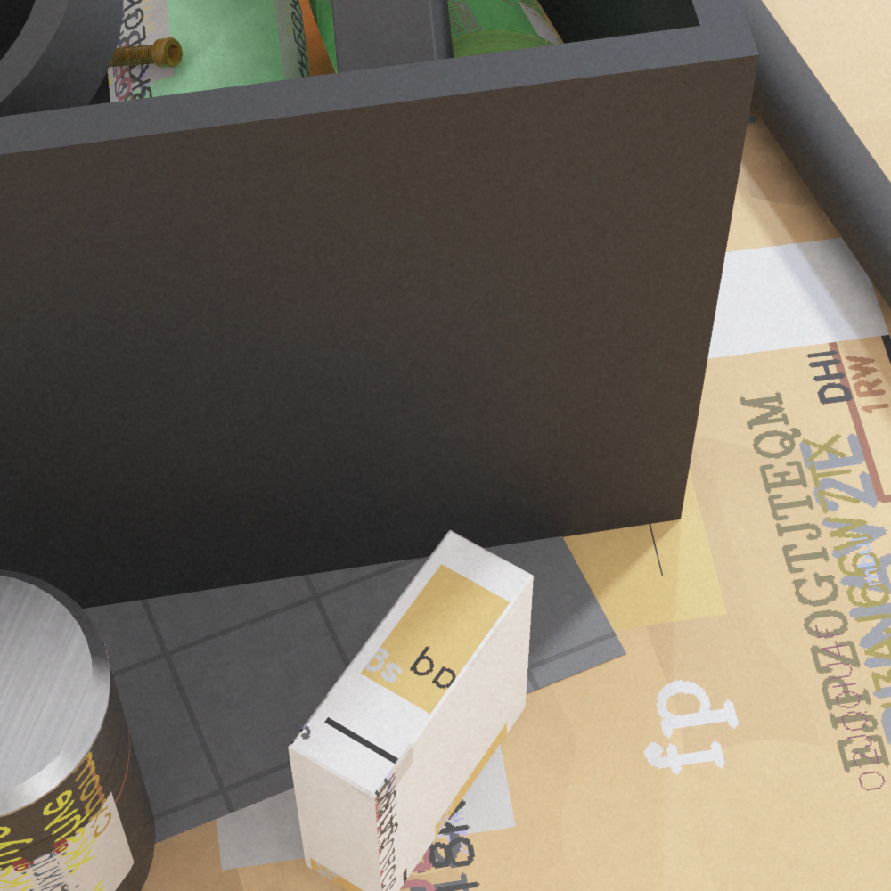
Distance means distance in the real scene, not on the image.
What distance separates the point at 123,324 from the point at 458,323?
9.3 cm

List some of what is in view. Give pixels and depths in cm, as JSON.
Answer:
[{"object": "box", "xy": [413, 718], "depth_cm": 58.2}]

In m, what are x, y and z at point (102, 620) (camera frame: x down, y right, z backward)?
(0.056, -0.110, -0.694)

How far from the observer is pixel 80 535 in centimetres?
66.0

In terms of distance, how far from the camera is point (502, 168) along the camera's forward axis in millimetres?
550

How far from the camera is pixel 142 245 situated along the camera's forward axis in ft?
1.808

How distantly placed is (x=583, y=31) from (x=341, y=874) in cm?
27.7

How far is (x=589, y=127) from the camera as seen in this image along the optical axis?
0.543m

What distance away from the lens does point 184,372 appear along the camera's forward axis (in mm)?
600

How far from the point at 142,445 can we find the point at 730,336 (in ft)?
0.760

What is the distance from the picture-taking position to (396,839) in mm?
611

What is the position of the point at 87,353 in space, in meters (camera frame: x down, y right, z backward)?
(-0.025, -0.097, -0.585)

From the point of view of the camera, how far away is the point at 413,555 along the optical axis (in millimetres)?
705

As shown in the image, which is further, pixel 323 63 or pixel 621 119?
pixel 323 63

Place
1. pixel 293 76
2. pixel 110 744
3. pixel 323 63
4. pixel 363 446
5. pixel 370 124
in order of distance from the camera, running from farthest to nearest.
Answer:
1. pixel 323 63
2. pixel 293 76
3. pixel 363 446
4. pixel 110 744
5. pixel 370 124

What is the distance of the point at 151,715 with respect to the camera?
676 millimetres

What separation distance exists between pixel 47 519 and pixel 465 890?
0.167m

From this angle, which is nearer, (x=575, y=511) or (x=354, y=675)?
(x=354, y=675)
